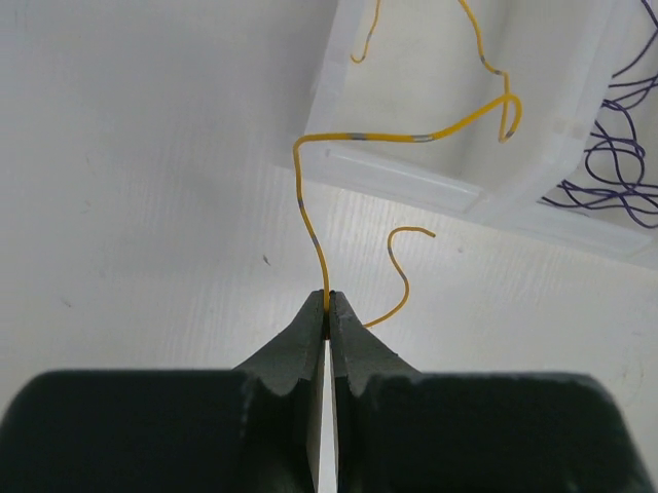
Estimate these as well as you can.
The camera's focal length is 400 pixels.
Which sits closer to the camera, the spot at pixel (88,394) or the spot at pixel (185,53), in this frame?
spot at pixel (88,394)
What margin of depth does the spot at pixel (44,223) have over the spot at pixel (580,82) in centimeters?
5.9
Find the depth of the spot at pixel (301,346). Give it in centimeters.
9.1
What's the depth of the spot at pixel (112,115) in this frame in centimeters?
23.5
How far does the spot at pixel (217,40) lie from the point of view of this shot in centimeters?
23.3
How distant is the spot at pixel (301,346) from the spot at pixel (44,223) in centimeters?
23.2
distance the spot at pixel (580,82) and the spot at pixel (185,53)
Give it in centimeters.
20.9
